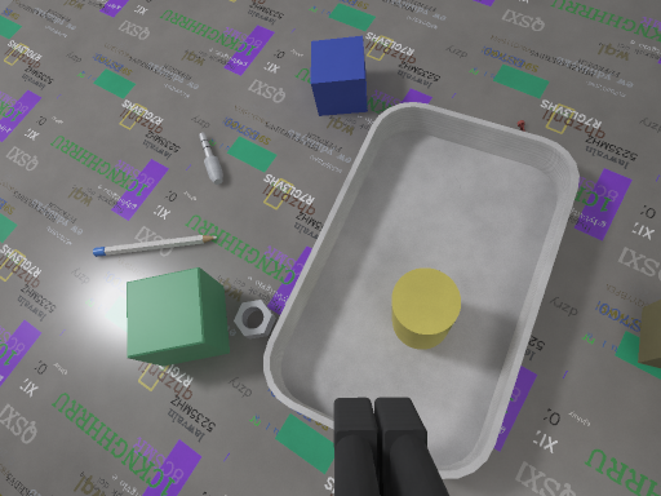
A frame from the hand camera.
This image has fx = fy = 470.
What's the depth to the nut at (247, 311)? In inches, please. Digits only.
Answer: 14.2
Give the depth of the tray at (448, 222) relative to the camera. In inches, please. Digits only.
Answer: 14.6
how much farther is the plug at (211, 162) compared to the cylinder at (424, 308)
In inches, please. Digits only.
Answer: 4.7
